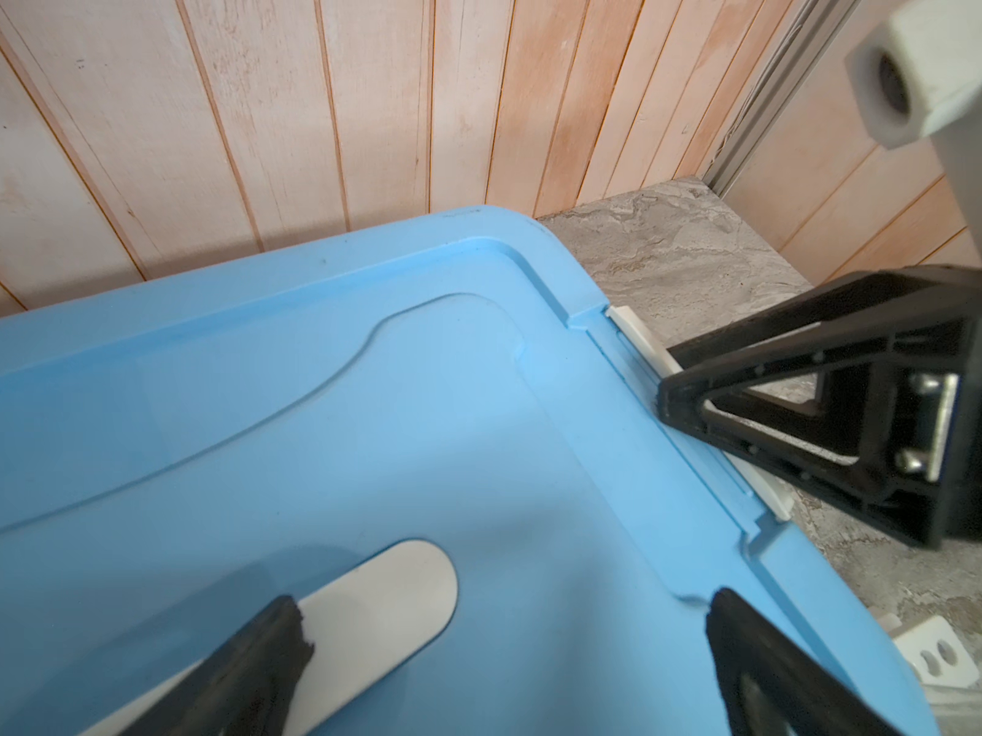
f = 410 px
What side-to-side motion aligns the claw with the white rack located at column 936, row 654? Use a full sentence. -> Lining my fingers up with the white rack located at column 936, row 654 takes a sideways move of 0.284 meters right.
Estimate how much forward motion is left before the fingertips draw level with the white rack located at column 936, row 654. Use a full sentence. -> Along the gripper's pointing direction, the white rack located at column 936, row 654 lies ahead of the fingertips by 0.099 meters.
From the wrist camera's point of view, how high or low is the white rack located at column 936, row 654 relative to the gripper's aim? Use a full sentence. -> In the gripper frame, the white rack located at column 936, row 654's up/down displacement from the approach line is 0.180 meters down.
